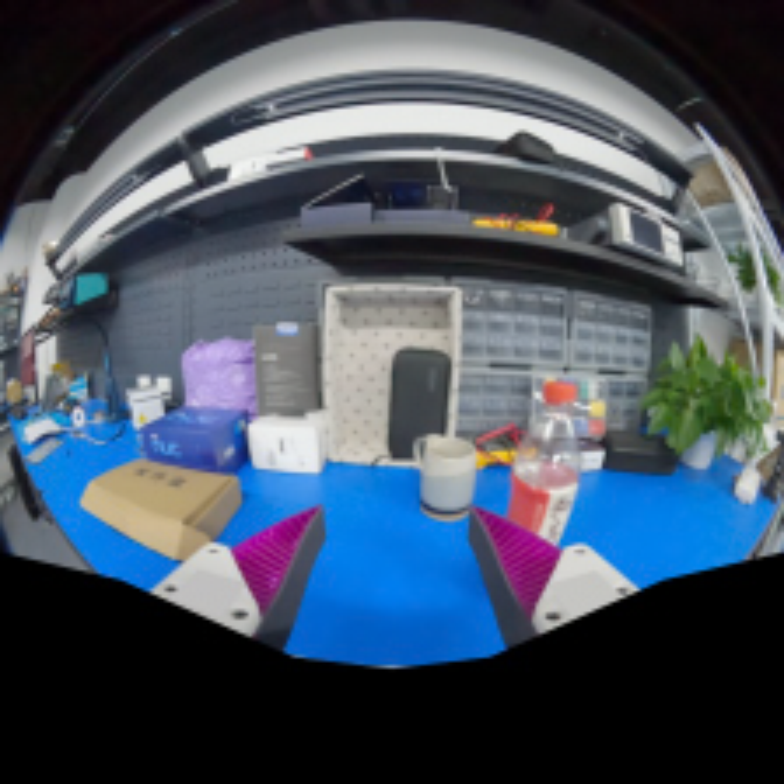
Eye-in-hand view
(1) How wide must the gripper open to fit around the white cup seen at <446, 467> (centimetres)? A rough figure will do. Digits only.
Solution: 7
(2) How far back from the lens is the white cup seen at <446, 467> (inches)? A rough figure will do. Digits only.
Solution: 16
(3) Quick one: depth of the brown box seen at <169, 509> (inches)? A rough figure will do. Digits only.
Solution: 11
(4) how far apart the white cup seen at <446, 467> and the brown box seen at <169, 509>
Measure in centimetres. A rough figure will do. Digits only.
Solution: 37
